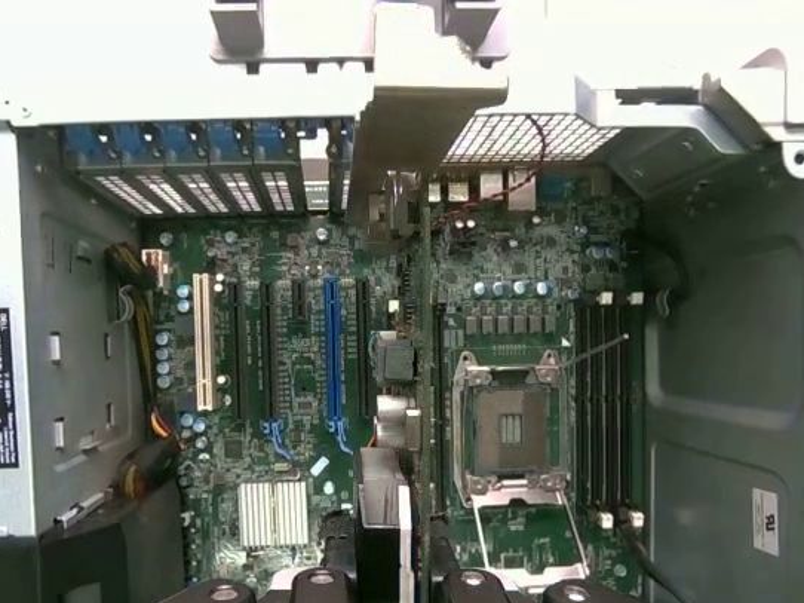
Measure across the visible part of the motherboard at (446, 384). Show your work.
Actual span ≈ 31.7 cm
Edges: (160, 389), (642, 381)
Span in pixels = √((642 − 160)² + (389 − 381)²) = 482 px
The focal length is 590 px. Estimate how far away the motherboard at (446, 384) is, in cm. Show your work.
Distance = focal length × actual span / span in pixels = 590 × 31.7 / 482 = 38.8 cm
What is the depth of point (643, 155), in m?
0.300
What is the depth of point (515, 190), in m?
0.351
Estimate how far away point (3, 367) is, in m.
0.232
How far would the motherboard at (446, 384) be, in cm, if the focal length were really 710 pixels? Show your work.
Distance = focal length × actual span / span in pixels = 710 × 31.7 / 482 = 46.7 cm
